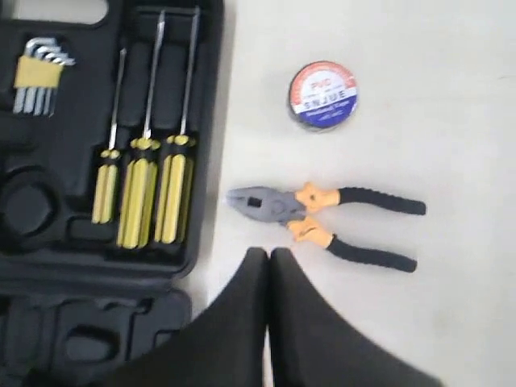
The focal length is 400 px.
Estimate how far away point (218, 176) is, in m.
0.313
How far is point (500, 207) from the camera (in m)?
0.307
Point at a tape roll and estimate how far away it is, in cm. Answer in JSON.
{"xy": [322, 94], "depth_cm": 30.4}
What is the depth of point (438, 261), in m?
0.303
